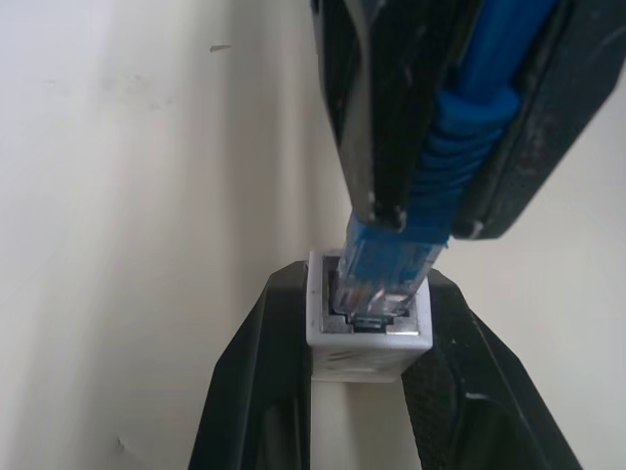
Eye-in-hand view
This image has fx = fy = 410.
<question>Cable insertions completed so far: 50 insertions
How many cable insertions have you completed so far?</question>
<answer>50 insertions</answer>
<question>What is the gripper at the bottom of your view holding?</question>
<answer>It is holding a small white block-shaped socket between its two black fingers.</answer>
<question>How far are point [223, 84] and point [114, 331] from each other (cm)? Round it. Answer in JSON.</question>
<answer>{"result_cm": 8}</answer>
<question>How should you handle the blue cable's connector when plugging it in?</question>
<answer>Line it up straight with the socket and push it in gently, without forcing it at an angle.</answer>
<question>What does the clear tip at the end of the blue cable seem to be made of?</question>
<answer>Clear plastic</answer>
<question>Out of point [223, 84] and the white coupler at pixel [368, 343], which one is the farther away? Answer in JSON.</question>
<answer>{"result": "point [223, 84]"}</answer>
